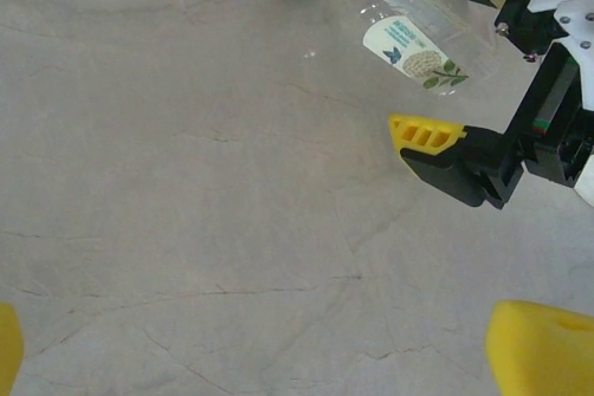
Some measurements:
If only the gripper can be moved, which way, right or left, should it go in the camera image to line up with the bottle near (x=401, y=25)?

right

For the quickest grab of the bottle near (x=401, y=25), should the gripper parked at the left or right edge of the picture be used?

right

